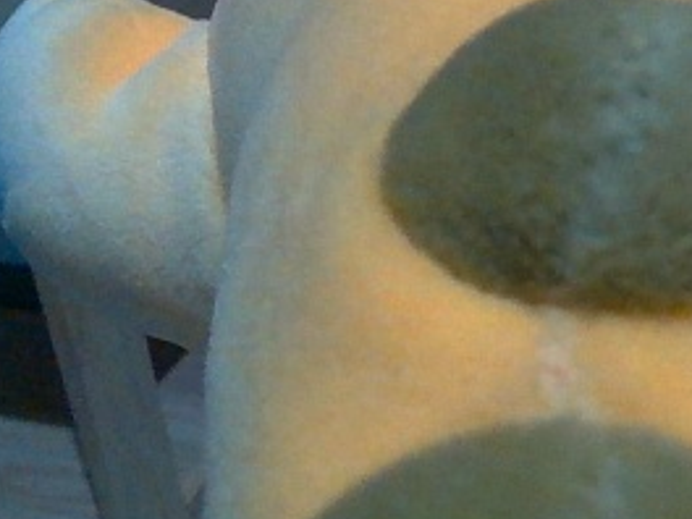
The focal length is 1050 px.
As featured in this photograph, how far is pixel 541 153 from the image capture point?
0.203ft

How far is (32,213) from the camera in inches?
5.22

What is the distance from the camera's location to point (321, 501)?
6.5cm

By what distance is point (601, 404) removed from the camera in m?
0.061

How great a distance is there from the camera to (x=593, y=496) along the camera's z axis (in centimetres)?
5.9

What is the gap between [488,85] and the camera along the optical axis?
0.213ft

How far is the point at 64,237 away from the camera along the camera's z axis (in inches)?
5.08

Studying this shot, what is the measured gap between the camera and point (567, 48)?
0.206ft

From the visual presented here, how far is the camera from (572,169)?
61 mm

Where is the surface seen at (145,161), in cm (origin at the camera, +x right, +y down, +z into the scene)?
(-2.3, -1.1, 12.1)
